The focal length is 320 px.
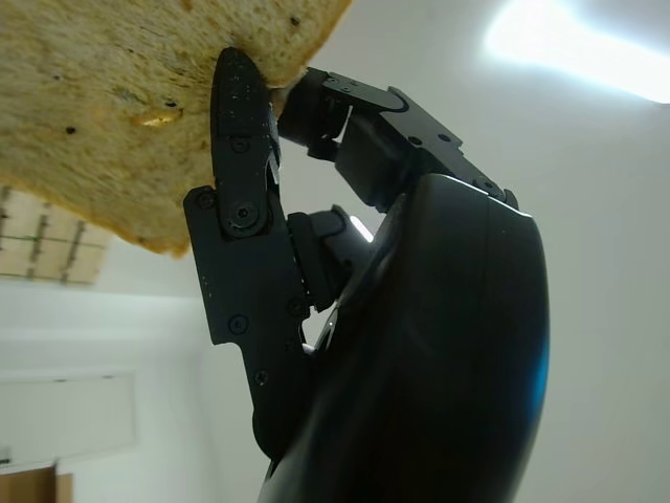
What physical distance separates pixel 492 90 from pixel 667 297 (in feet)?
4.666

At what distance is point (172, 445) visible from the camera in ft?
8.497

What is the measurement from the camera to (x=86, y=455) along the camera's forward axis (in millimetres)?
2259

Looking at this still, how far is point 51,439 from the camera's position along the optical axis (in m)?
2.184

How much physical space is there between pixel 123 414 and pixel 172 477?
2.098 feet

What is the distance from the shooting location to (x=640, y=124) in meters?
1.577

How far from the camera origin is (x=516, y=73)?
73.76 inches

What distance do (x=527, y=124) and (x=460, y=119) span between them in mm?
376

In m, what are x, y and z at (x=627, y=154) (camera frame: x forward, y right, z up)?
(1.593, 1.555, 0.481)

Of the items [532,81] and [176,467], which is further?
[176,467]

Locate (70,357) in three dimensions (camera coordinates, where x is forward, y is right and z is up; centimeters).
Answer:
(244.8, -200.6, -86.3)

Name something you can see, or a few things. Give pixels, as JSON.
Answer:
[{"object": "bread", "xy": [127, 100]}]

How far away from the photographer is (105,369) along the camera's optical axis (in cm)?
254.7

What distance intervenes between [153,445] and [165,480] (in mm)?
281

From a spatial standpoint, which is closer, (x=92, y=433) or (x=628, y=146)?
(x=628, y=146)

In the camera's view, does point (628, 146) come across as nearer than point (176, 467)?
Yes

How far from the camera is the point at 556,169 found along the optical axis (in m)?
1.732

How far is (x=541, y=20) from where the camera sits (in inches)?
70.43
